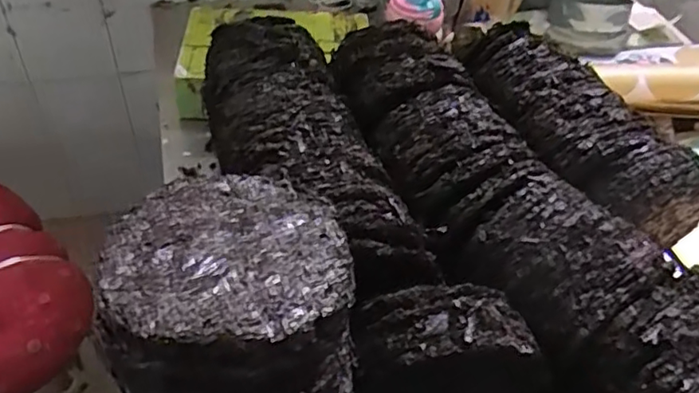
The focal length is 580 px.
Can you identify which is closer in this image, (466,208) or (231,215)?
(231,215)

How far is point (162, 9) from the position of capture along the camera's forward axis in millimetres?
1349

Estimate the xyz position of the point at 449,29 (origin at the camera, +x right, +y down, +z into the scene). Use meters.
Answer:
(0.221, -0.370, 1.286)

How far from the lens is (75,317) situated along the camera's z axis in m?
1.003

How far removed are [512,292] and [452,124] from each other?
0.779 feet

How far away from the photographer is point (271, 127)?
0.748 meters

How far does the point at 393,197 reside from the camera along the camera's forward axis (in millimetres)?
685

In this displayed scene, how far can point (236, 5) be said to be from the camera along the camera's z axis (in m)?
1.262

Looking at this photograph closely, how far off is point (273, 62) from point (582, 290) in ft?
1.687

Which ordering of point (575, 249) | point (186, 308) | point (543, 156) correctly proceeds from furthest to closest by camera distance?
point (543, 156) → point (575, 249) → point (186, 308)

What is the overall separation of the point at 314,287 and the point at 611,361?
0.342m

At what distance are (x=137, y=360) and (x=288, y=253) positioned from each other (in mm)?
138

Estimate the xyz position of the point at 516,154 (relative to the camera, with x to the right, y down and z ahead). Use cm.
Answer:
(20.9, -5.3, 72.4)

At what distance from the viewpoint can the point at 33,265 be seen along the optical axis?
40.61 inches

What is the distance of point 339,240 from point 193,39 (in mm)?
769

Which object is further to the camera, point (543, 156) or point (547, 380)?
point (543, 156)

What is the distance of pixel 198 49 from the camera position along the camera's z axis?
1071 mm

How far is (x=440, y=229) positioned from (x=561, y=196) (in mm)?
144

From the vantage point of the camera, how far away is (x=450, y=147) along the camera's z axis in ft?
2.421

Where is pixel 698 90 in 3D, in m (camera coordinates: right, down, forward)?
(0.675, -0.205, 1.120)

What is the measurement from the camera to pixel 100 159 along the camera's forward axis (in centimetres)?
153.4

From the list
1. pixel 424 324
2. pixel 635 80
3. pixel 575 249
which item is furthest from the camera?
pixel 635 80

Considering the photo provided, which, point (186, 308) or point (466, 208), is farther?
point (466, 208)
